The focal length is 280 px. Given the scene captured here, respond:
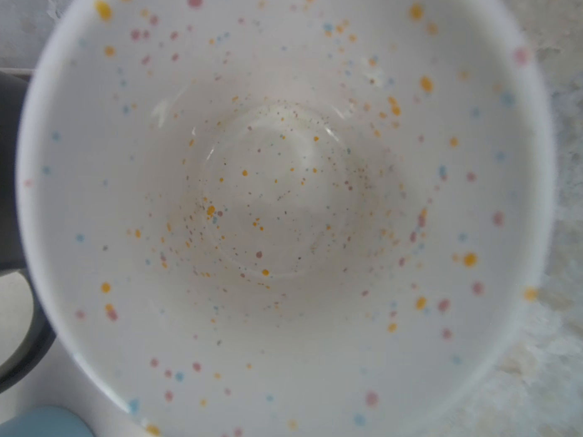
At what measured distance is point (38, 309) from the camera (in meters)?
0.123

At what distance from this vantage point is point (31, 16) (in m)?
0.134

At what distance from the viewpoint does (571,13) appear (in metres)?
0.139

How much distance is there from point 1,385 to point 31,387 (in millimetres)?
78

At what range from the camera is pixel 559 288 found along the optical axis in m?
0.151

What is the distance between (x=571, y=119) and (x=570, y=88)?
0.013m

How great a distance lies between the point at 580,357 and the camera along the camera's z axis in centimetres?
15.5

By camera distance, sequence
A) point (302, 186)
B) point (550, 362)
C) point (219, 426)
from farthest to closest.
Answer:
point (550, 362), point (302, 186), point (219, 426)

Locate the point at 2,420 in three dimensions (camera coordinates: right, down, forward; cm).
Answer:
(-18.1, 11.9, 15.6)

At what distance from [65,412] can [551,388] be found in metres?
0.261

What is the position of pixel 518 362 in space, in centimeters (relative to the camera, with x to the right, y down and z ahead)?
(11.1, 6.6, 15.5)

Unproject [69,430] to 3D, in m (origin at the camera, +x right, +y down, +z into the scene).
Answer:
(-0.125, 0.112, 0.145)

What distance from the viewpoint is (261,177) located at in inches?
5.09

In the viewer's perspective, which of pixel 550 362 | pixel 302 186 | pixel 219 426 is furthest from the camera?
pixel 550 362

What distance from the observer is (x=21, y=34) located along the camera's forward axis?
135 millimetres

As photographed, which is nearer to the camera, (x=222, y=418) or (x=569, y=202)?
(x=222, y=418)

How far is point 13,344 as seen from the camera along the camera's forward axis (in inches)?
5.93

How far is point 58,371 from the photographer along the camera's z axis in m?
0.153

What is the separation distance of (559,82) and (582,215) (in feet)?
0.189

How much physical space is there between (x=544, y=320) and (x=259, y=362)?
15.3cm

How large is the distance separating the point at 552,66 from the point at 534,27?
0.018 m

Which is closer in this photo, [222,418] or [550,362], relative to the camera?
[222,418]
